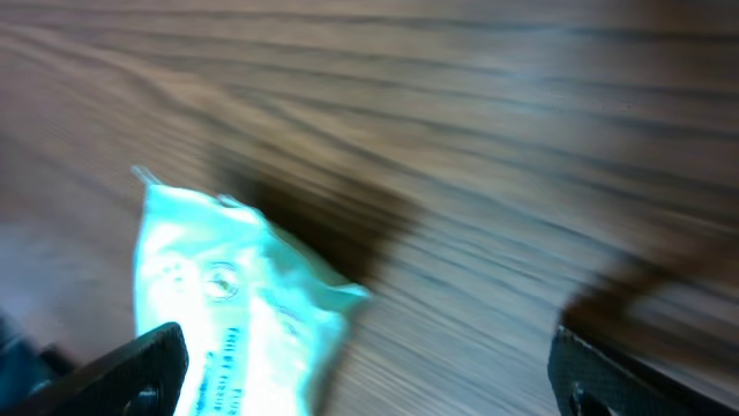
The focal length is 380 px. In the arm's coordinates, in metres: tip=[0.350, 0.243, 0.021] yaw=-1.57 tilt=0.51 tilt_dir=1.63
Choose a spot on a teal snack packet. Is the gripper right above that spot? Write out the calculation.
Teal snack packet: pixel (229, 279)
Going straight down, the gripper lands at: (410, 283)
Gap right in the image ~ -0.049 m
Gap up in the image ~ 0.001 m
Image right, in the arm's axes = (cos(yaw), sin(yaw)) = (cos(-1.57), sin(-1.57)) = (0.001, -1.000)
Image up, in the arm's axes = (-sin(yaw), cos(yaw)) = (1.000, 0.001)
Move = gap right * image right + gap up * image up = -0.049 * (0.001, -1.000) + 0.001 * (1.000, 0.001) = (0.001, 0.049) m
New position = tip + move = (0.350, 0.243) + (0.001, 0.049) = (0.351, 0.292) m
Distance to move = sqrt(0.001**2 + 0.049**2) = 0.049 m
Lined up (within 0.02 m)? 0.049 >= 0.02, so no
